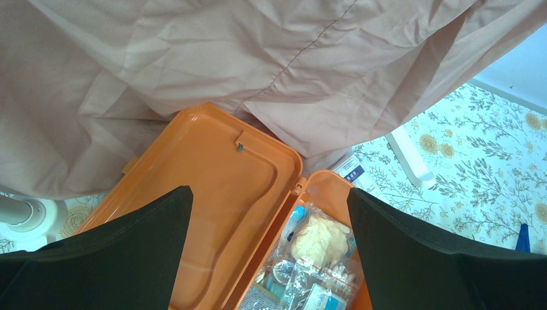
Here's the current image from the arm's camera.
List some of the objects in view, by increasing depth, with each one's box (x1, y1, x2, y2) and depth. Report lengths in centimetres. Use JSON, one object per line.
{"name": "beige curtain", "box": [0, 0, 547, 198], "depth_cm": 28.7}
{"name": "white plastic stand", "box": [0, 196, 67, 251], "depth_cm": 29.9}
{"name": "orange plastic case", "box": [77, 103, 352, 310], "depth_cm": 31.0}
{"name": "clear plastic bag", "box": [279, 259, 363, 310], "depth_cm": 33.9}
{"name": "white plastic stand", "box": [385, 126, 436, 189], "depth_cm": 45.9}

